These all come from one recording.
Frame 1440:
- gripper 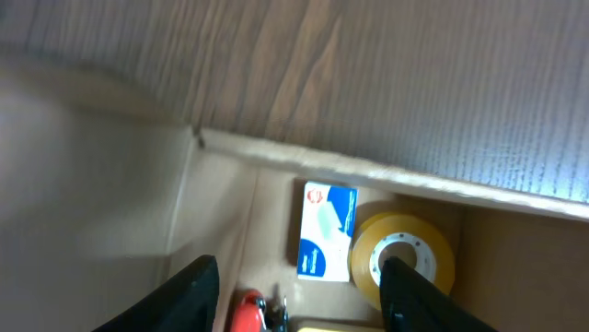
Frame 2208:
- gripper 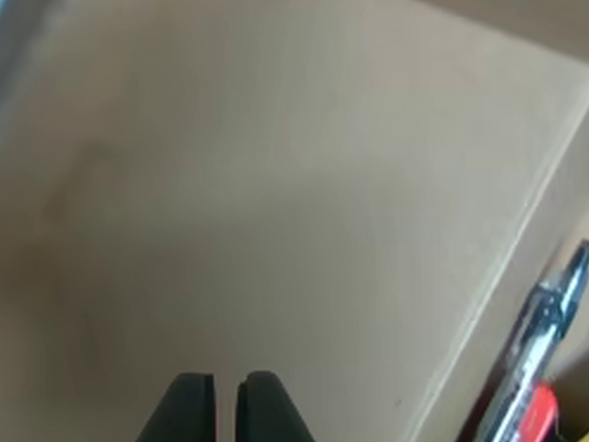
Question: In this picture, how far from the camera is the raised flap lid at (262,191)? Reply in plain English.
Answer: The image puts the raised flap lid at (262,191) at a depth of 0.230 m.

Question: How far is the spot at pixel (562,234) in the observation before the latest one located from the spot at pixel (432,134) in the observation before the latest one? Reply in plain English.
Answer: The spot at pixel (562,234) in the observation before the latest one and the spot at pixel (432,134) in the observation before the latest one sit about 0.090 m from each other.

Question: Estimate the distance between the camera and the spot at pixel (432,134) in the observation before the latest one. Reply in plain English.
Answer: Relative to the camera, the spot at pixel (432,134) in the observation before the latest one sits at a depth of 0.186 m.

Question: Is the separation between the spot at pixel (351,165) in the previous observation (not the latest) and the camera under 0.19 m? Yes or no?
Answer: Yes

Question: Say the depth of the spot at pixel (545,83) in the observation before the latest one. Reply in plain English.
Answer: Relative to the camera, the spot at pixel (545,83) in the observation before the latest one sits at a depth of 0.184 m.

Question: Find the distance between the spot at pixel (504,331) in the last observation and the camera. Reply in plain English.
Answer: The range from the camera to the spot at pixel (504,331) in the last observation is 0.260 m.

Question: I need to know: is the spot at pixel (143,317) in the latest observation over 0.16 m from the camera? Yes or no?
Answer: Yes

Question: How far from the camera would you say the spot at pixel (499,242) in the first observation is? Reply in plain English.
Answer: The scene depth at the spot at pixel (499,242) in the first observation is 0.143 m.

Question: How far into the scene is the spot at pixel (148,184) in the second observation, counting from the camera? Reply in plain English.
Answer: The spot at pixel (148,184) in the second observation is at a depth of 0.243 m.

